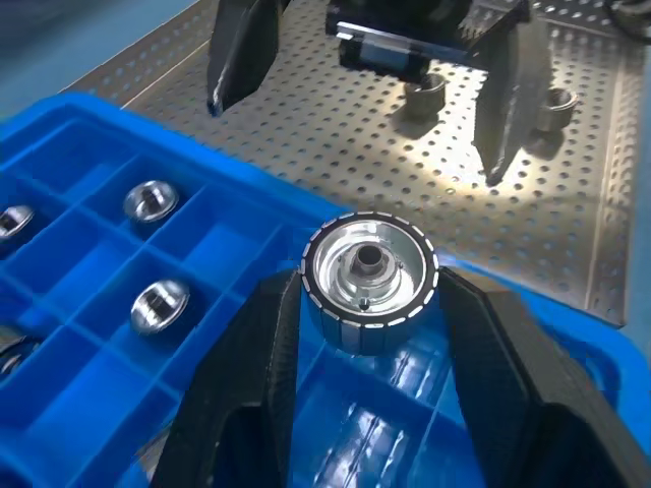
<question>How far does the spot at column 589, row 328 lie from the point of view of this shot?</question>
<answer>Close to 17.0cm.</answer>
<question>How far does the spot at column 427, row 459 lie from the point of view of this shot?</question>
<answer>Close to 18.0cm.</answer>
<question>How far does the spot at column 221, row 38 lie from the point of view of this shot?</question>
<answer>Close to 12.2cm.</answer>
